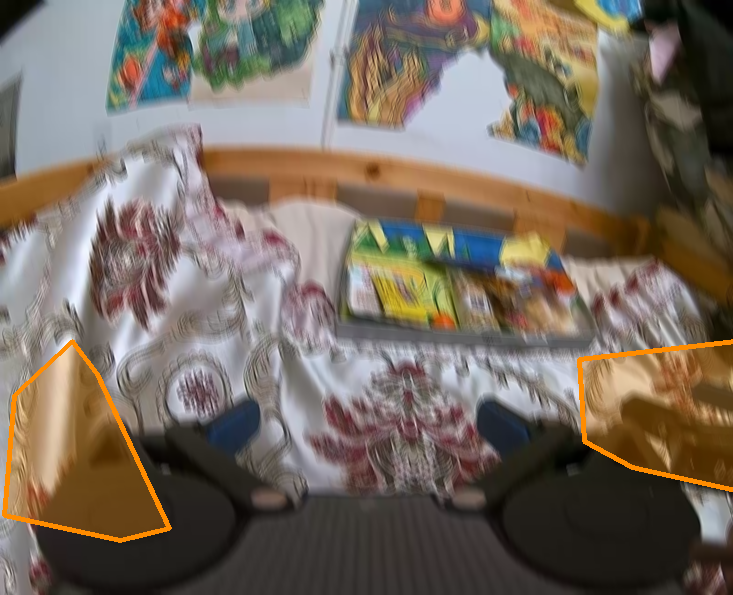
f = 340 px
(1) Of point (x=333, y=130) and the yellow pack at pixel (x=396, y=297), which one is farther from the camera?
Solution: point (x=333, y=130)
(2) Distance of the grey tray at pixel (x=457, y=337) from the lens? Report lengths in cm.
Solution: 38.3
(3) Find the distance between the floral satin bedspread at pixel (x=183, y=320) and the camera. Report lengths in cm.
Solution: 29.5
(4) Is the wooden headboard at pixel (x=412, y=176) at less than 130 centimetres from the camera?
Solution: Yes.
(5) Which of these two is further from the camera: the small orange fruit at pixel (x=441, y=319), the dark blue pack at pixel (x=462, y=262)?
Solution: dark blue pack
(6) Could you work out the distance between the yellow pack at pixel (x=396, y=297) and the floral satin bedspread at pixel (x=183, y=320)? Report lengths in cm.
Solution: 23.5
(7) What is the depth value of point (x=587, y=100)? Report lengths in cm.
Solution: 48.9
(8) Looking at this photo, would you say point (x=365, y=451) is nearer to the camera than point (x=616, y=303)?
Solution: Yes.
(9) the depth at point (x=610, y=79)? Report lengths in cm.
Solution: 45.5
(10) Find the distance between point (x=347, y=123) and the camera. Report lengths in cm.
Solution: 54.8
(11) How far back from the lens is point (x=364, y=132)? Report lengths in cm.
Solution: 55.6
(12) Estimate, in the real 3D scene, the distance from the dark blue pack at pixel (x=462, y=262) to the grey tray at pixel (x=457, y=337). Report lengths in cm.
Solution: 13.8
